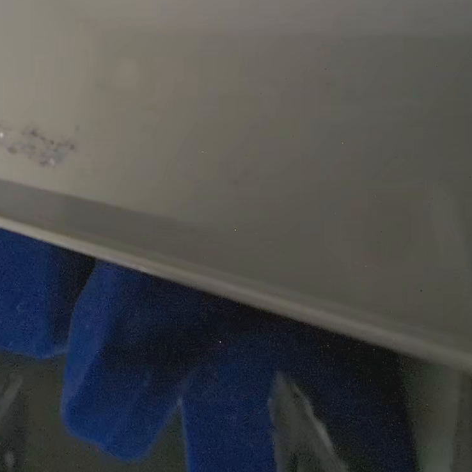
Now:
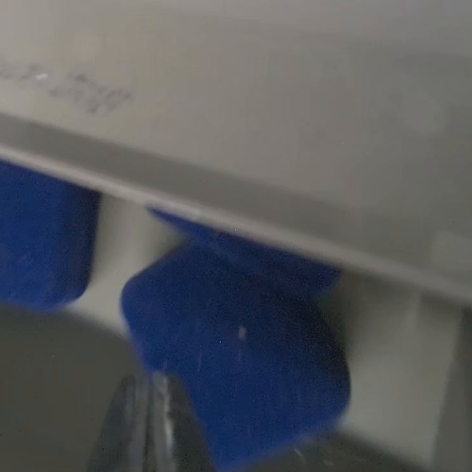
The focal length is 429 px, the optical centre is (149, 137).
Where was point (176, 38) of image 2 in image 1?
[113, 86]
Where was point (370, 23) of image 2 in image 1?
[287, 51]
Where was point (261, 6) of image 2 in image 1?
[186, 45]
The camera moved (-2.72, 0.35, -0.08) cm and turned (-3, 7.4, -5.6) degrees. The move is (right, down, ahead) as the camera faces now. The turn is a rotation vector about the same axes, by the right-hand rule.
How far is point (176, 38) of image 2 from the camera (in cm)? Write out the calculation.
In image 1: (113, 86)
Lens distortion: small, but non-square pixels can throw off triangulation
Depth ~ 10.2 cm
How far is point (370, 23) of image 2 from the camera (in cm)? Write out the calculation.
In image 1: (287, 51)
Lens distortion: small, but non-square pixels can throw off triangulation
Depth ~ 8.7 cm
